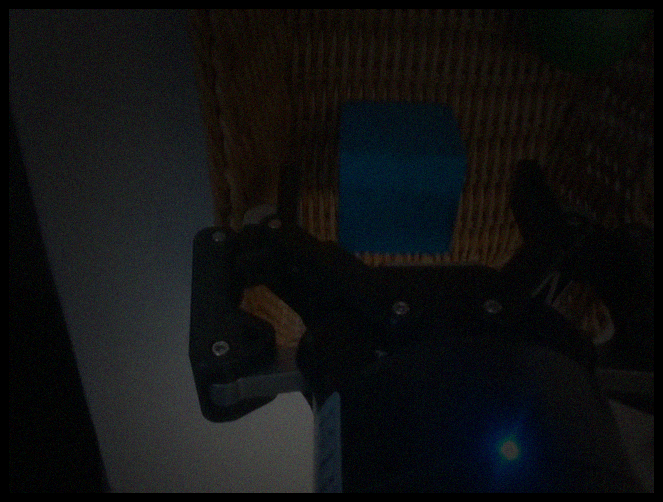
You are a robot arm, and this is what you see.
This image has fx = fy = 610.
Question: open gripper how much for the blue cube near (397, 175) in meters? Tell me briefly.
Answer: Measured across, the blue cube near (397, 175) comes to 0.049 meters.

